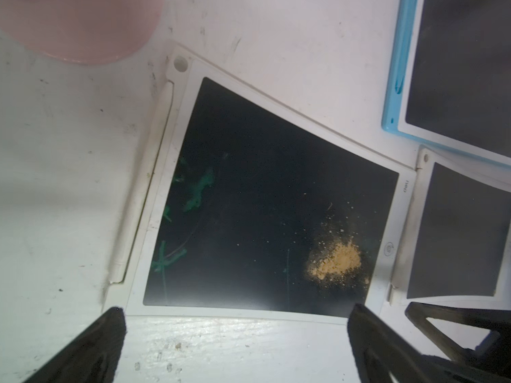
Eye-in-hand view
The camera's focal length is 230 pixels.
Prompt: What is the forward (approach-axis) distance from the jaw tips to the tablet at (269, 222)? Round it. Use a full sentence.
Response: The approach-axis offset between the TCP and the tablet at (269, 222) is 3 inches.

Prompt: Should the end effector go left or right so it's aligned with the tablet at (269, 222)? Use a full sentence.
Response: To line up with the tablet at (269, 222), the gripper must shift right.

